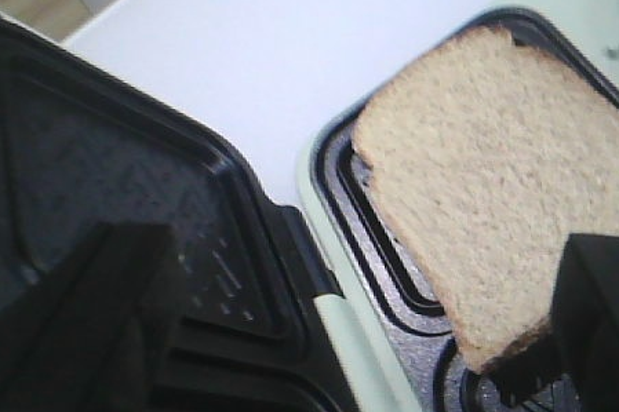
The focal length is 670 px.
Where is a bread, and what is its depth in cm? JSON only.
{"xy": [495, 155], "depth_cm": 27.9}
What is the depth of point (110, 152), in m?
0.25
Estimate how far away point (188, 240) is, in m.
0.25
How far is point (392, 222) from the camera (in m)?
0.28
